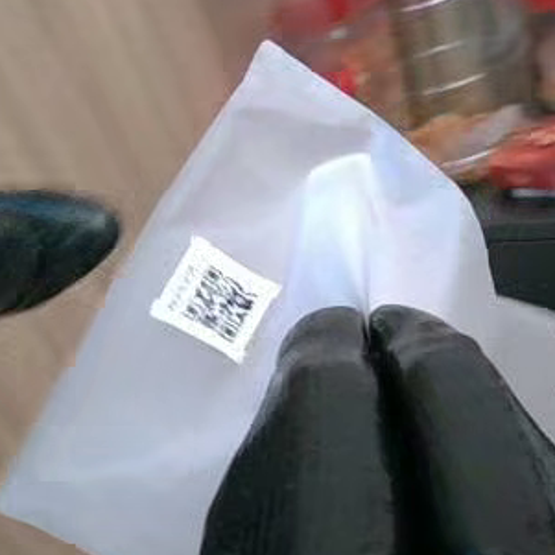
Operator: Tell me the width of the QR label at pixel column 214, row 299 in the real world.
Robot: ~1.5 cm.
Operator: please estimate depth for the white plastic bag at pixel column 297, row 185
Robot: ~11.8 cm.
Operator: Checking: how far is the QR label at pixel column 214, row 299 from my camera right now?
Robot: ~11.2 cm.
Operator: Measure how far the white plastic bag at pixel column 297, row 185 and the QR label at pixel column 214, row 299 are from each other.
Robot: ~2.3 cm.
